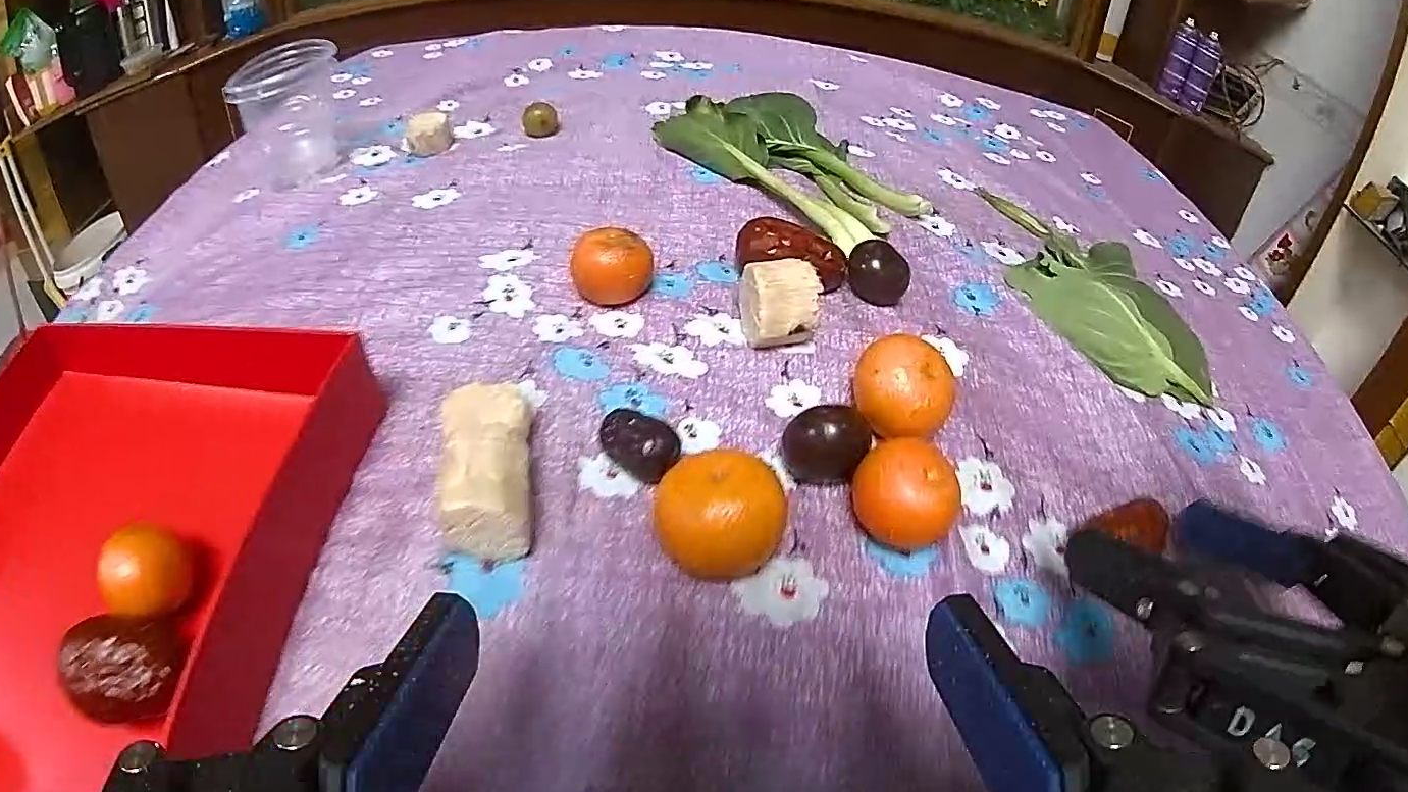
In this photo, of the red tray and the small orange seen at (719, 506), the one closer to the camera is the small orange.
The beige chunk seen at (487, 418) lies at roughly 18.5 cm from the camera.
Side to side, the width of the small orange seen at (719, 506) is about 3.5 cm.
